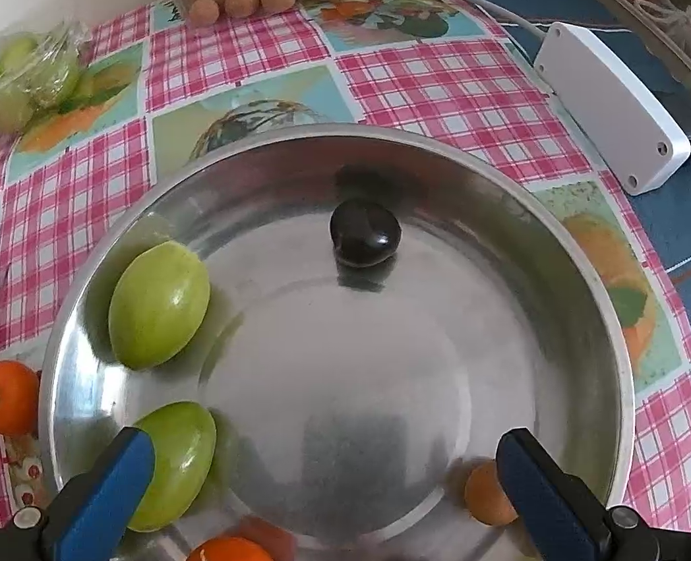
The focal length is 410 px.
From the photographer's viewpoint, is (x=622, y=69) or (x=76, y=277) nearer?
(x=76, y=277)

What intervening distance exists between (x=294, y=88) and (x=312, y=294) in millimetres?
135

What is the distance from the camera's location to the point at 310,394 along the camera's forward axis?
161 millimetres

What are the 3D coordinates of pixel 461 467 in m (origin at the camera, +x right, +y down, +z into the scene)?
(0.048, 0.074, 0.147)

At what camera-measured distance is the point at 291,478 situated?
148mm

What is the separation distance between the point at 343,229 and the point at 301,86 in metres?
0.118

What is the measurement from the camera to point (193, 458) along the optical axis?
0.418 feet

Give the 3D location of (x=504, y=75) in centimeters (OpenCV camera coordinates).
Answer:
(10.8, -14.0, 23.4)

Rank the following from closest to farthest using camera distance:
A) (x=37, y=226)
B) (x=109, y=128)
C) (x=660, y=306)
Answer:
(x=660, y=306) → (x=37, y=226) → (x=109, y=128)

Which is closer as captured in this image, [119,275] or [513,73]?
[119,275]

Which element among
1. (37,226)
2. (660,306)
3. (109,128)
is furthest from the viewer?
(109,128)

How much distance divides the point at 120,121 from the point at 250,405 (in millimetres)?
204

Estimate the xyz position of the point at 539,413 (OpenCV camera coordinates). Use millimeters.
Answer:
(83, 54, 150)

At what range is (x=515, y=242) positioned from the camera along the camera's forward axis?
16.4 cm

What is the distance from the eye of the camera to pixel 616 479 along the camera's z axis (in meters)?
0.111

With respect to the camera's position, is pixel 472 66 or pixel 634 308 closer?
pixel 634 308

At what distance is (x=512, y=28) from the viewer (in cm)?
25.7

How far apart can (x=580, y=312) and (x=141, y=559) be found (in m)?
0.206

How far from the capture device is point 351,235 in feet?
0.542

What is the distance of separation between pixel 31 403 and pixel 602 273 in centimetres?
29.0

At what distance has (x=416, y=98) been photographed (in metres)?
0.223

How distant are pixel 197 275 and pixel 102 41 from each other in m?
0.310

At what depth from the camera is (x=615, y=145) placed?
0.647 ft
